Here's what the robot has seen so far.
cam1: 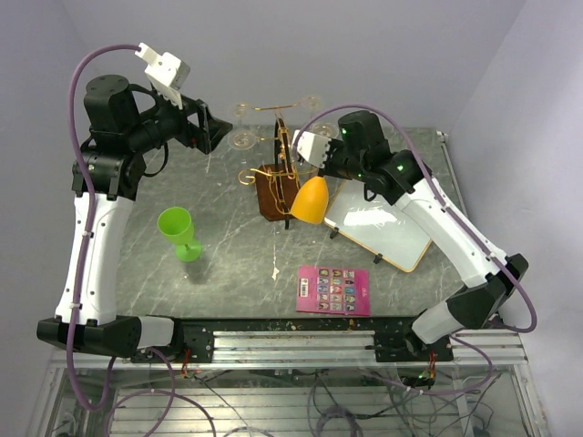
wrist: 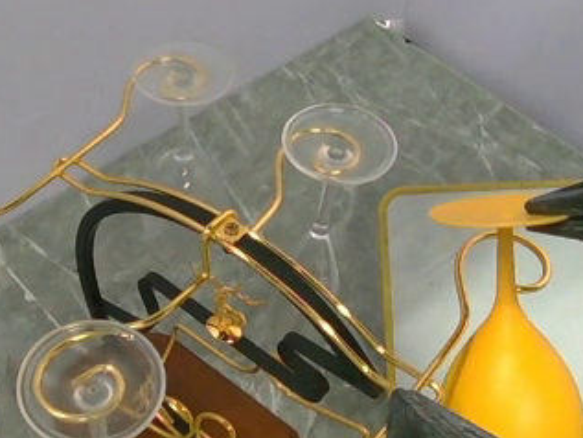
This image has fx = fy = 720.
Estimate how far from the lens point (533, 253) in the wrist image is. Point (533, 253) in the wrist image sits about 636 millimetres away.
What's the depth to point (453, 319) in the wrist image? Maybe 619 millimetres.
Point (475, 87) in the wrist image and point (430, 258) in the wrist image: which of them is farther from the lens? Point (475, 87) in the wrist image, I'd say.
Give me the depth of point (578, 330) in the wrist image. Depth: 644 millimetres.
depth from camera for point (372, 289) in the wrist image Depth: 730 millimetres.
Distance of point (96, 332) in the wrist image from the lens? Maybe 346 millimetres.
